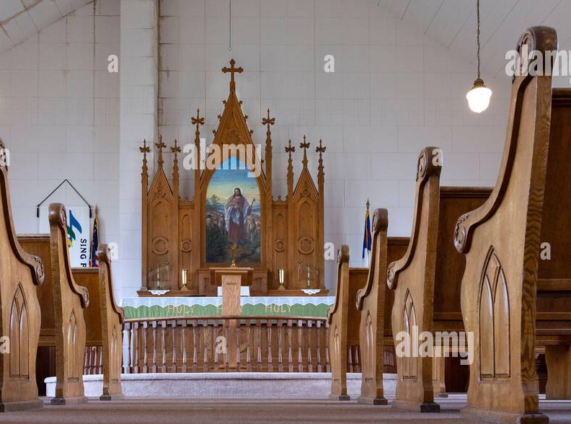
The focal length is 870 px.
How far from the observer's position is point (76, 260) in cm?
1266

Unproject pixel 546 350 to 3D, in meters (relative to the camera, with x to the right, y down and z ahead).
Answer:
(1.68, 0.90, 5.79)

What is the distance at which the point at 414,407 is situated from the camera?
360 centimetres

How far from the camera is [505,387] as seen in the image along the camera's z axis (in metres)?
2.48

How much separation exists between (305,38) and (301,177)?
245cm

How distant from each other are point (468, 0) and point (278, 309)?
4939 millimetres

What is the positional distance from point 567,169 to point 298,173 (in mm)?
10682

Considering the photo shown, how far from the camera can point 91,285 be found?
656cm

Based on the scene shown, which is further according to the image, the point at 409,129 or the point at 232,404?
the point at 409,129

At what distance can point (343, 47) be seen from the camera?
14.0 m

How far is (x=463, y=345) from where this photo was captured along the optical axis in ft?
12.9

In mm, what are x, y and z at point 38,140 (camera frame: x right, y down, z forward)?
(-3878, -1115, 13410)

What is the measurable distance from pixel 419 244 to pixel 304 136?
9728 mm

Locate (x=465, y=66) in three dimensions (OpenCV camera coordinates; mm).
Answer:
(2823, -2290, 13881)

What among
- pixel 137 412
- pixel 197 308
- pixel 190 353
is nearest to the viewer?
pixel 137 412

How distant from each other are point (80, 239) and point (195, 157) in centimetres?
213

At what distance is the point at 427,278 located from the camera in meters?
3.57

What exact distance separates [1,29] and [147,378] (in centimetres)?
718

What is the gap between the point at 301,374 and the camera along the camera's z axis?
304 inches

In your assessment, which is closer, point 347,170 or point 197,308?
point 197,308

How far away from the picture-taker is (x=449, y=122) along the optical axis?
45.6ft

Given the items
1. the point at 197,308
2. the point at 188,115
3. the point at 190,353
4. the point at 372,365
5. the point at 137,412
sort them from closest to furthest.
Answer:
the point at 137,412 → the point at 372,365 → the point at 190,353 → the point at 197,308 → the point at 188,115

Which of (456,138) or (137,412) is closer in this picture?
(137,412)
